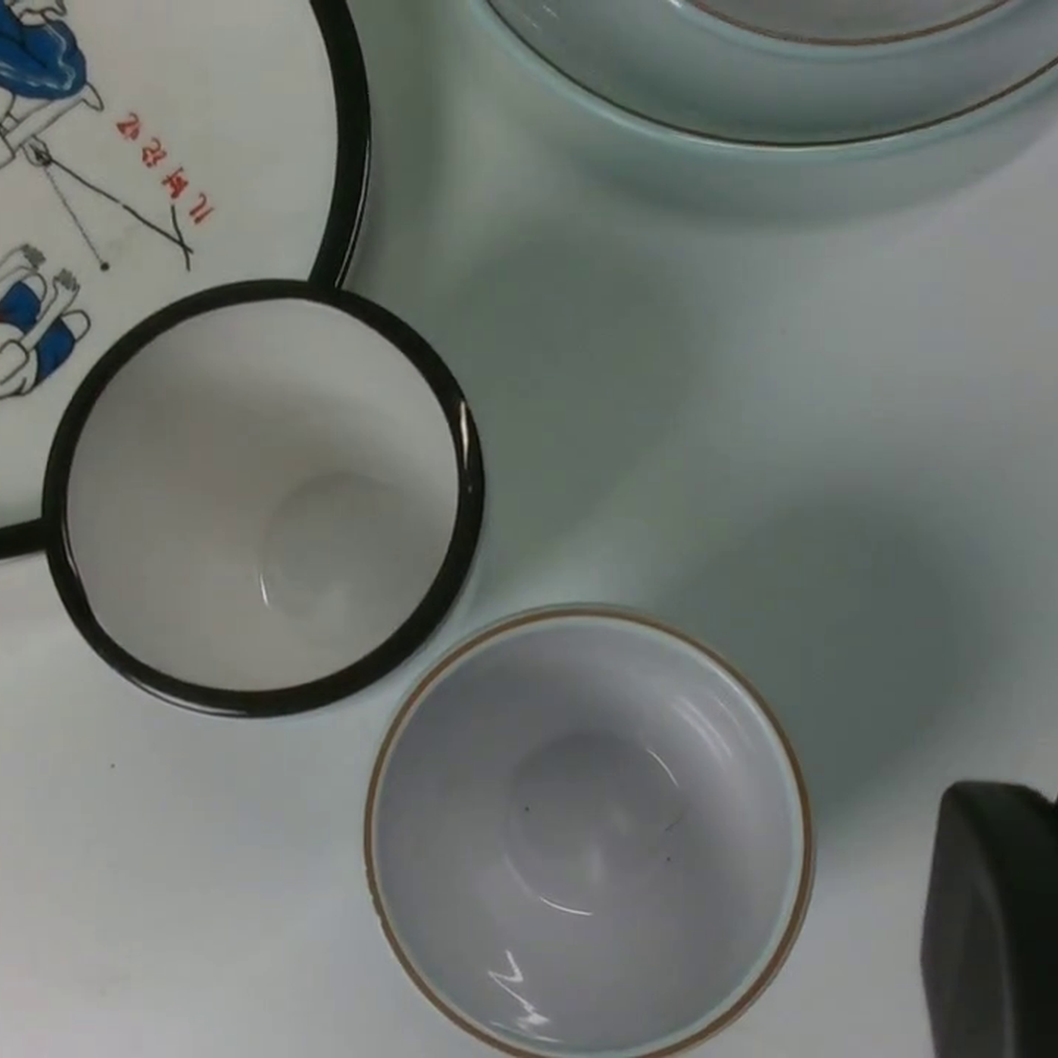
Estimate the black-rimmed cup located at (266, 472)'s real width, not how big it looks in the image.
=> 3.0 in.
